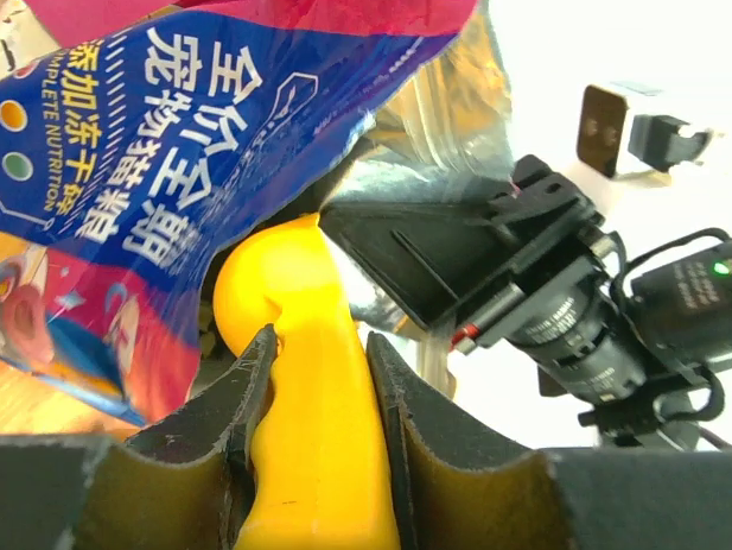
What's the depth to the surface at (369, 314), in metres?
0.28 metres

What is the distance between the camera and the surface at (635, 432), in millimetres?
320 millimetres

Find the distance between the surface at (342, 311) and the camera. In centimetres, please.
15 centimetres

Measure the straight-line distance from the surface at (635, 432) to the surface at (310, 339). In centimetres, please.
27 centimetres

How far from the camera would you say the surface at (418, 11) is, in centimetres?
15 centimetres

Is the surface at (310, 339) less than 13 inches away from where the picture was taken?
yes

